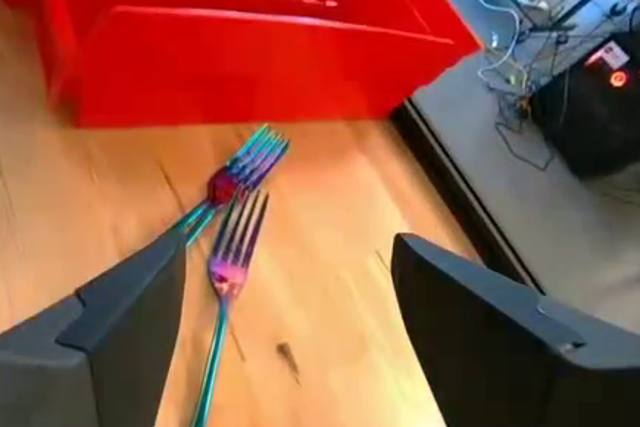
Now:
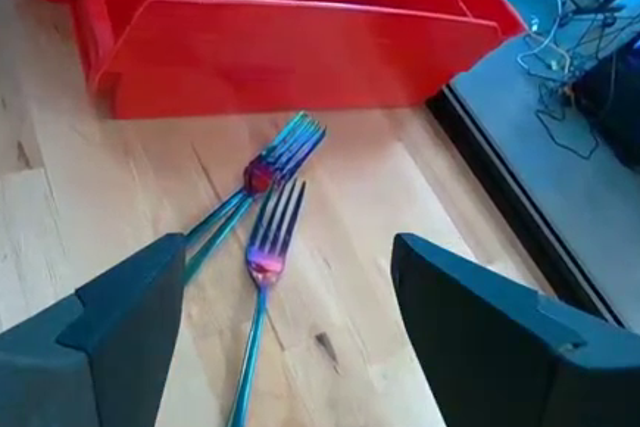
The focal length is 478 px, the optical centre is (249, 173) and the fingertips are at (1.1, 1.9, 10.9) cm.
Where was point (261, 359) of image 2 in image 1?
[221, 371]
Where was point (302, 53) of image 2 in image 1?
[267, 66]
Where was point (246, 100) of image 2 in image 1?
[211, 111]
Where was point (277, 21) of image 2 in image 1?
[242, 34]
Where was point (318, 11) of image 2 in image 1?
[283, 25]
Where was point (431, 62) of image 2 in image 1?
[393, 76]
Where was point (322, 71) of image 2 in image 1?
[287, 84]
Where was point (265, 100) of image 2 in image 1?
[230, 111]
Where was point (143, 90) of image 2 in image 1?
[106, 99]
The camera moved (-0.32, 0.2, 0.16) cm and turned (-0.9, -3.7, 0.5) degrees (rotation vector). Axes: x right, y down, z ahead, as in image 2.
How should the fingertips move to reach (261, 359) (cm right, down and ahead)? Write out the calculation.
In image 1: (221, 371)
Lens distortion: small
Without the rotation = (221, 371) rotated by (0.9, 3.7, -0.5) degrees = (254, 362)
Shift in x = 254 - 261 = -7 px, too small to triangulate
Estimated depth: about 23.9 cm
Right of the camera = (x - centre x) * depth / focal length = (261 - 249) * 23.9 / 478 = 0.6 cm
Down from the camera = (y - centre y) * depth / focal length = (359 - 173) * 23.9 / 478 = 9.3 cm
From the fingertips = (right, down, depth) - fingertips = (0.6, 9.3, 23.9) - (1.1, 1.9, 10.9) = (-0.5, 7.4, 13.0) cm
Is that point where the fingertips would close? no
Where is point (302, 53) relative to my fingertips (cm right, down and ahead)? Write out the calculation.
In image 1: (267, 66)
Lens distortion: small
Without the rotation = (267, 66) rotated by (0.9, 3.7, -0.5) degrees = (297, 57)
Shift in x = 297 - 302 = -5 px, too small to triangulate
Estimated depth: about 26.8 cm
Right of the camera = (x - centre x) * depth / focal length = (302 - 249) * 26.8 / 478 = 3.0 cm
Down from the camera = (y - centre y) * depth / focal length = (53 - 173) * 26.8 / 478 = -6.7 cm
From the fingertips = (right, down, depth) - fingertips = (3.0, -6.7, 26.8) - (1.1, 1.9, 10.9) = (1.9, -8.6, 15.9) cm
Is that point where the fingertips would close? no
